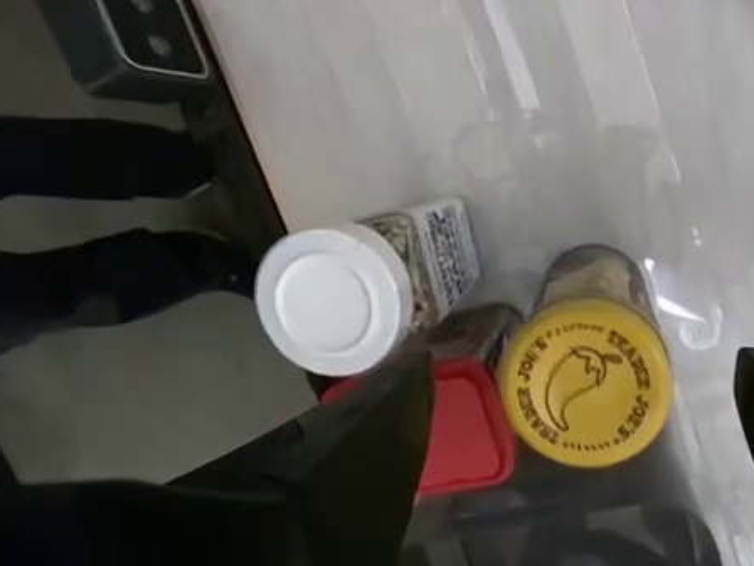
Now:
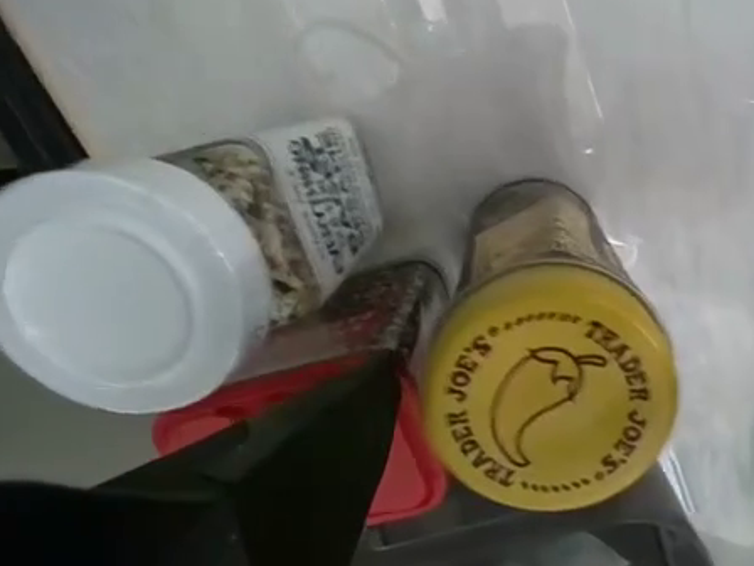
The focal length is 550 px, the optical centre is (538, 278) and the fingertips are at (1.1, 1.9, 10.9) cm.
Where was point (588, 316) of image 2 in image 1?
[609, 327]
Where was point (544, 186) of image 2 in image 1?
[601, 250]
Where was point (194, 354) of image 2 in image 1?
[368, 339]
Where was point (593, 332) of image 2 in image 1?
[612, 338]
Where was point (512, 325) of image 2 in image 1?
[560, 331]
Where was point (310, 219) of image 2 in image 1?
[435, 266]
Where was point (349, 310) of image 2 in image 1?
[452, 335]
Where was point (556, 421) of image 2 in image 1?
[588, 399]
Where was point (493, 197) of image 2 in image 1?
[562, 258]
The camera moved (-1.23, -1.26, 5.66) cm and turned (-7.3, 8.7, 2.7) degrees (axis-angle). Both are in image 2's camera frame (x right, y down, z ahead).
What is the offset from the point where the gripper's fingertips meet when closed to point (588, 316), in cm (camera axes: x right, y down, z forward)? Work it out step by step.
Match in image 1: (609, 327)
Lens distortion: small
Without the rotation = (609, 327) rotated by (7.3, -8.7, -2.7) degrees = (525, 255)
Parallax in x = 525 - 588 = -63 px
Pixels from centre = 525 - 538 = -13 px
Depth = (focal length · move right - pixels from centre · move ahead) / parallax = (550 · (-1.23) - (-13) · 5.66) / (-63) = (-676.5 - (-73.58)) / (-63) = -602.92 / (-63) = 9.6 cm
Right of the camera = (x - centre x) · depth / focal length = (588 - 538) · 9.6 / 550 = 0.9 cm
Down from the camera = (y - centre y) · depth / focal length = (316 - 278) · 9.6 / 550 = 0.7 cm
From the fingertips = (right, down, depth) - fingertips = (0.9, 0.7, 9.6) - (1.1, 1.9, 10.9) = (-0.2, -1.2, -1.3) cm
Between the fingers? maybe
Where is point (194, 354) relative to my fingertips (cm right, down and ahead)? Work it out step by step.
Match in image 1: (368, 339)
Lens distortion: small
Without the rotation = (368, 339) rotated by (7.3, -8.7, -2.7) degrees = (274, 281)
Parallax in x = 274 - 194 = 80 px
Pixels from centre = 274 - 538 = -264 px
Depth = (focal length · move right - pixels from centre · move ahead) / parallax = (550 · (-1.23) - (-264) · 5.66) / 80 = (-676.5 - (-1494.24)) / 80 = 817.74 / 80 = 10.2 cm
Right of the camera = (x - centre x) · depth / focal length = (194 - 538) · 10.2 / 550 = -6.4 cm
Down from the camera = (y - centre y) · depth / focal length = (354 - 278) · 10.2 / 550 = 1.4 cm
From the fingertips = (right, down, depth) - fingertips = (-6.4, 1.4, 10.2) - (1.1, 1.9, 10.9) = (-7.5, -0.5, -0.7) cm
Between the fingers? no
